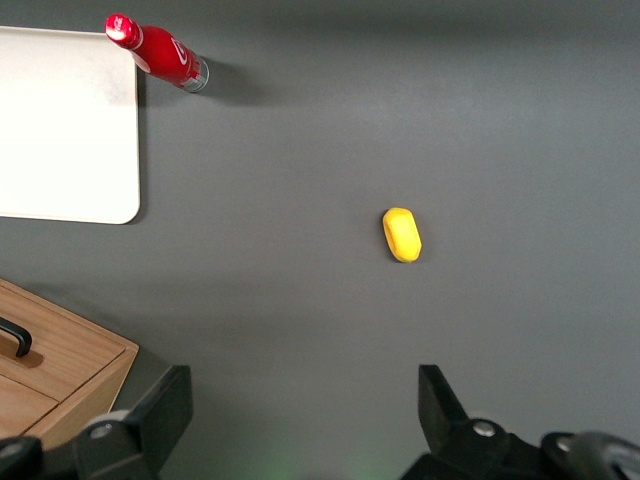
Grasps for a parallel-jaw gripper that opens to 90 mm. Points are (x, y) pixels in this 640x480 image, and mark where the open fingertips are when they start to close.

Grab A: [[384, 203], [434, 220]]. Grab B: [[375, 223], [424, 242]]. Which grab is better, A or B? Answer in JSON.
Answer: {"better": "B", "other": "slips"}

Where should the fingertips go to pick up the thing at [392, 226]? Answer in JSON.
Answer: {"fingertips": [[380, 240], [420, 226]]}

